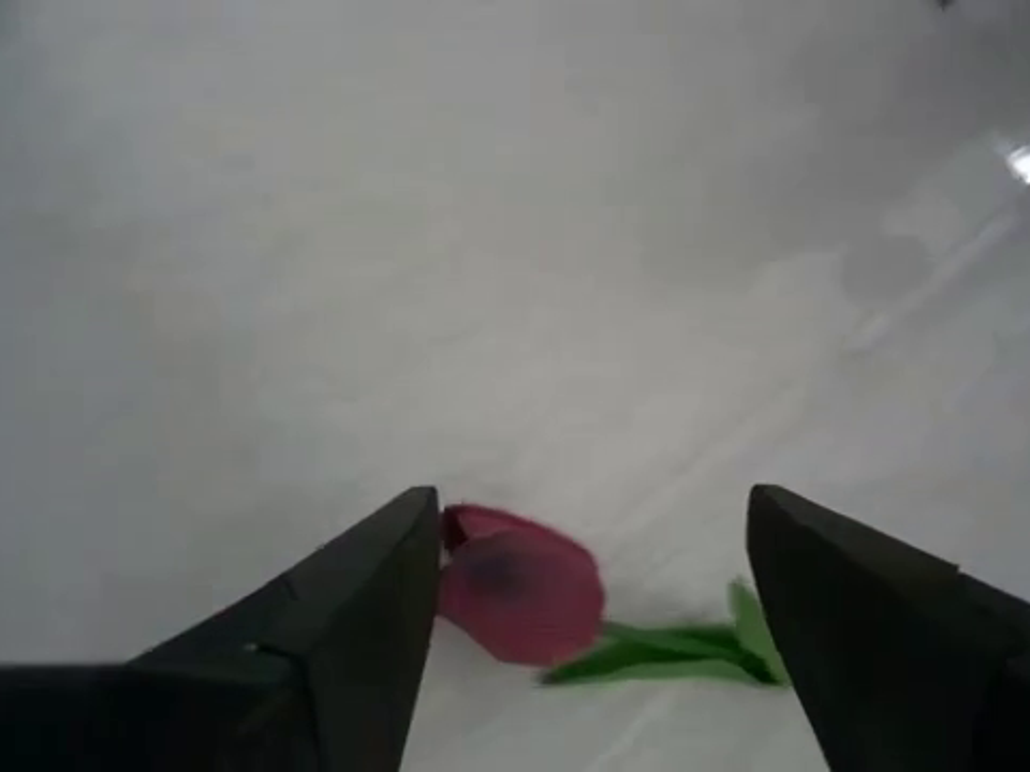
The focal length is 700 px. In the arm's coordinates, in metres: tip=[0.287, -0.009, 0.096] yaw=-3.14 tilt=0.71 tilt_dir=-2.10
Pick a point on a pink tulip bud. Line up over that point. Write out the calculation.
Pink tulip bud: at (520, 584)
Spot straight below the gripper: (472, 531)
Error right in the image ~ 0.011 m
Error up in the image ~ -0.012 m
Image right, in the arm's axes = (cos(yaw), sin(yaw)) = (cos(-3.14), sin(-3.14)) = (-1.000, -0.002)
Image up, in the arm's axes = (-sin(yaw), cos(yaw)) = (0.002, -1.000)
Move = error right * image right + error up * image up = 0.011 * (-1.000, -0.002) + (-0.012) * (0.002, -1.000) = (-0.011, 0.012) m
Target = tip + move = (0.287, -0.009) + (-0.011, 0.012) = (0.276, 0.003) m
Length of the move = sqrt((-0.011)**2 + 0.012**2) = 0.016 m
Already lined up (within 0.02 m)? 0.016 < 0.02, so yes
